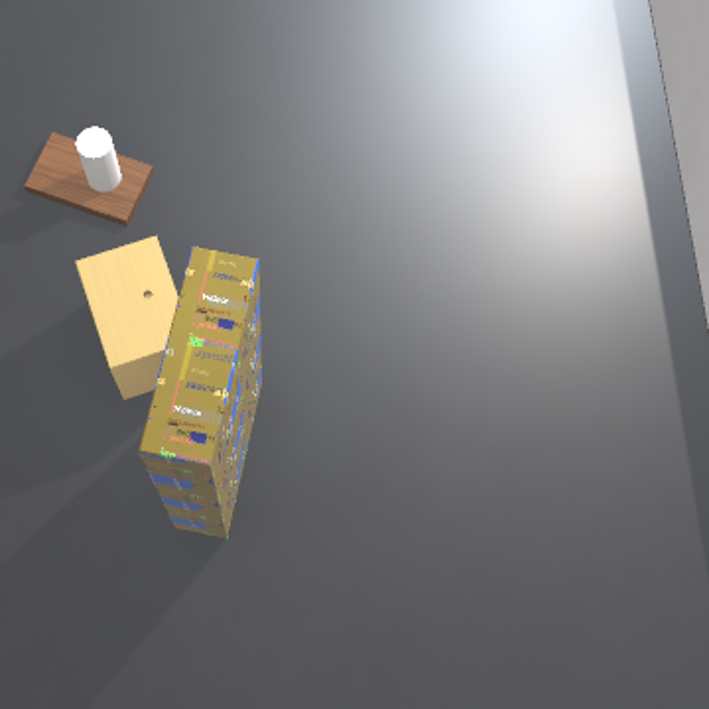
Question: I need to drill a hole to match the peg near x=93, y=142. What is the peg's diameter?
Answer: 24 mm

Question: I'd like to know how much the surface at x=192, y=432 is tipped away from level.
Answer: 0 deg

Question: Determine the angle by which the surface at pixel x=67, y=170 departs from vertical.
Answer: 90 deg

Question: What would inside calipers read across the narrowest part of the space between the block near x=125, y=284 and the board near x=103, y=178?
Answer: 46 mm

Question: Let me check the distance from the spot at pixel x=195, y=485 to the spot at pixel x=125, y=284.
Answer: 176 mm

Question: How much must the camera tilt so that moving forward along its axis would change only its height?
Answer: 20 deg

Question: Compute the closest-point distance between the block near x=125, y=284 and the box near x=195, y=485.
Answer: 8 mm

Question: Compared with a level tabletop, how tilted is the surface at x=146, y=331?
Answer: 0 deg

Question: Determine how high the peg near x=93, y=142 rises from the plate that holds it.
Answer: 46 mm

